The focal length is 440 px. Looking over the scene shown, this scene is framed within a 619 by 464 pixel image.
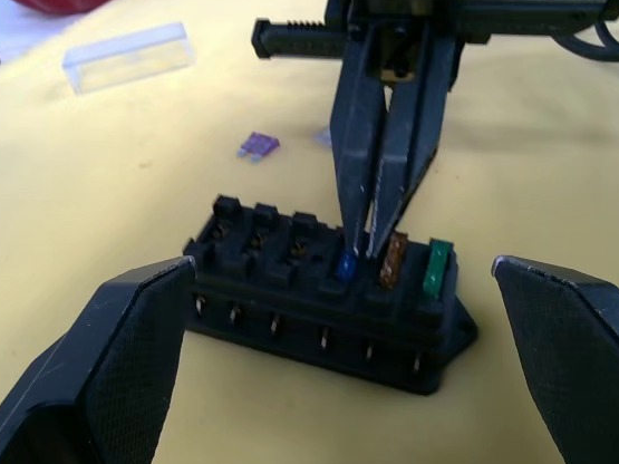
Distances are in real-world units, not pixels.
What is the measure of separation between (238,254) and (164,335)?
0.07 metres

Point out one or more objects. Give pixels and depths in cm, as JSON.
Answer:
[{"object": "blue fuse", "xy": [346, 264], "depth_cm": 13.9}, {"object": "fuse box", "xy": [328, 305], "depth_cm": 13.4}]

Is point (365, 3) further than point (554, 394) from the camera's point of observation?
Yes

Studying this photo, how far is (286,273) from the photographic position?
5.42 inches

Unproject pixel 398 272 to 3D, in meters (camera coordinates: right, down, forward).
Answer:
(0.027, 0.012, 0.135)

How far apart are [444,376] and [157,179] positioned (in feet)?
0.59

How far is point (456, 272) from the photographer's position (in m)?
0.14

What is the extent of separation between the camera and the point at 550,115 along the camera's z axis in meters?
0.24

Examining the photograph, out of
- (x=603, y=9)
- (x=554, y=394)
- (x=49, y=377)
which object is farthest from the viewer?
(x=603, y=9)

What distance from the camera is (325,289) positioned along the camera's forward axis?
13.4cm

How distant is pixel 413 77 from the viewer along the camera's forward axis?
0.435 feet

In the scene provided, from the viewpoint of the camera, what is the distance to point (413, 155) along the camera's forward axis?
0.425ft

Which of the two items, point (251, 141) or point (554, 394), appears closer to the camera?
point (554, 394)

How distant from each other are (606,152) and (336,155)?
0.506ft

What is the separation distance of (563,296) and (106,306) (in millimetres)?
78

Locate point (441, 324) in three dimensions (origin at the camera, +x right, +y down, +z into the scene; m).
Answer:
(0.038, 0.026, 0.126)

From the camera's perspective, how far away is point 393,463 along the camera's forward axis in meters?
0.12

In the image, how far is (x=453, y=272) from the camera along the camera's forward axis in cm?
13.7
